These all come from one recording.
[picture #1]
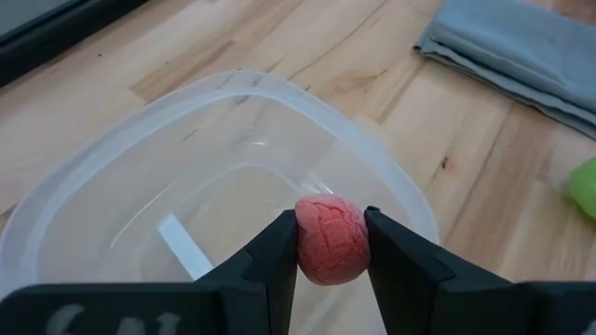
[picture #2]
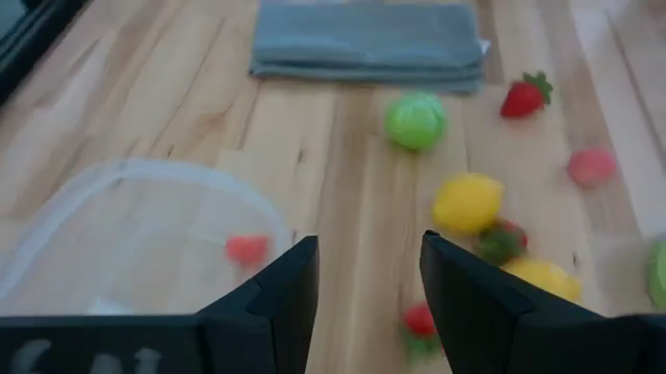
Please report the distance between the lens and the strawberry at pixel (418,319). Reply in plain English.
Roughly 8.2 inches from the viewpoint.
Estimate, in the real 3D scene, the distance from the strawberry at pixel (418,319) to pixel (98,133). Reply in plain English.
It's about 12.6 inches.
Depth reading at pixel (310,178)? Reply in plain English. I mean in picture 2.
Depth: 11.4 inches.
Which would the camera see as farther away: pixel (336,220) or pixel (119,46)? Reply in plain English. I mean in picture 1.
Pixel (119,46) is further.
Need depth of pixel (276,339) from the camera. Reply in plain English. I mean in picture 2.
About 2.4 inches.
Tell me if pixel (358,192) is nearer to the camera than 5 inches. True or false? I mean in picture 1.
false
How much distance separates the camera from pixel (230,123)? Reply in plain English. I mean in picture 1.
8.7 inches.
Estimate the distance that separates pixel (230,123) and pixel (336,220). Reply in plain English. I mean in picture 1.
~5.9 inches
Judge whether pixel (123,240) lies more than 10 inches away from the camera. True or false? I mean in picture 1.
false
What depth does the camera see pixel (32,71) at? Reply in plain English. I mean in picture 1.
That's 9.3 inches.
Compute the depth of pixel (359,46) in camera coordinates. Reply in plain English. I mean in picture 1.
10.5 inches.
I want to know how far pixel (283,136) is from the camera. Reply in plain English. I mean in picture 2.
It's roughly 12.2 inches from the lens.
